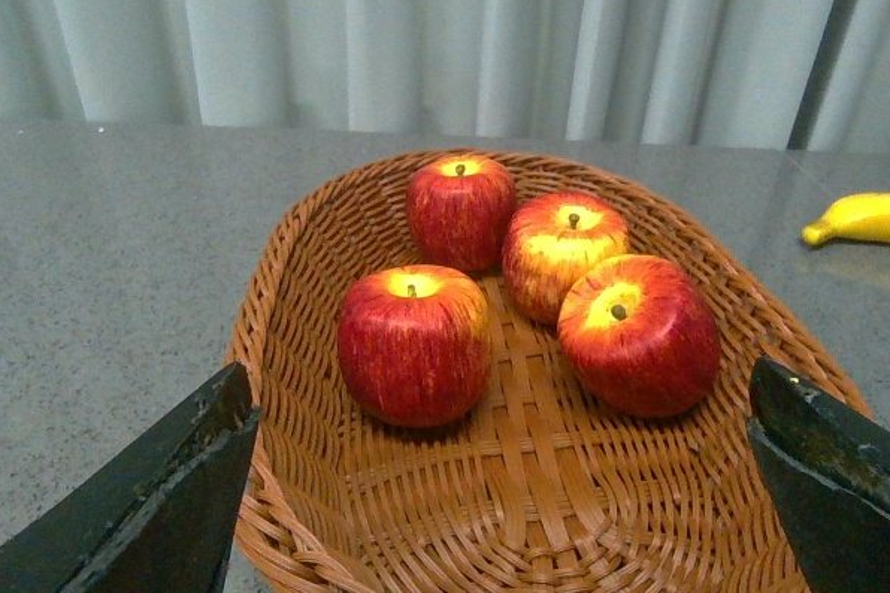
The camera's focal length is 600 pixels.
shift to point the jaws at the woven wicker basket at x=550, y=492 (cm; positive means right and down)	[4, 14]
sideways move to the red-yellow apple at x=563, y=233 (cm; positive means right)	6
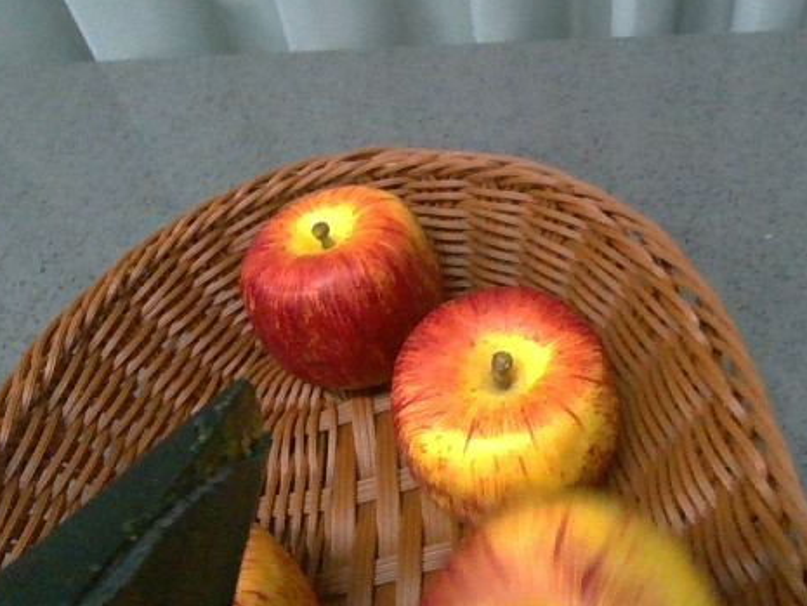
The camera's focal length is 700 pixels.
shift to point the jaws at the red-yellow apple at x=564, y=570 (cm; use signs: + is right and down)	[1, 6]
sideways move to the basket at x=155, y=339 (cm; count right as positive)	-13
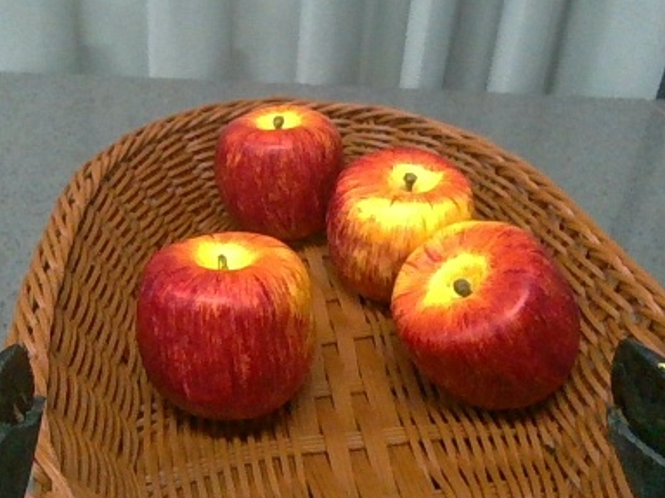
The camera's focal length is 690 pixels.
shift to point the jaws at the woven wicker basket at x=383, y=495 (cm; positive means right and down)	[4, 14]
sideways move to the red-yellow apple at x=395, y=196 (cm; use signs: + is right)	6
